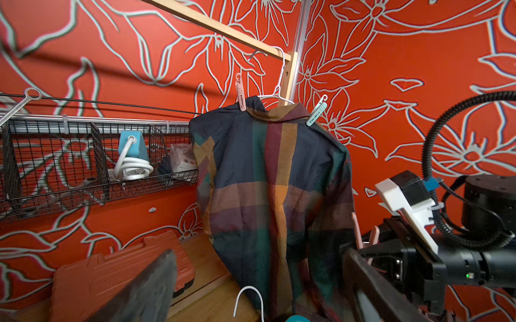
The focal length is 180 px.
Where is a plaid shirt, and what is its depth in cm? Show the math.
Position in the image: (275, 192)
Endpoints: (203, 219), (353, 201)
Size in pixels = √((353 − 203)² + (219 − 201)²) = 151 px
Physical size ≈ 33.7 cm
Distance from the camera = focal length × physical size ÷ size in pixels = 180 × 33.7 ÷ 151 = 40.2 cm
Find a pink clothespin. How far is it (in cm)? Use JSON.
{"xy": [240, 96], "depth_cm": 38.1}
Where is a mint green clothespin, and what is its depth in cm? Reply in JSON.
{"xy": [321, 105], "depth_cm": 40.0}
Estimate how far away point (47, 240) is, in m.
0.414
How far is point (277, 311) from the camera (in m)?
0.398
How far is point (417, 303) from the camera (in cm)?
22.2
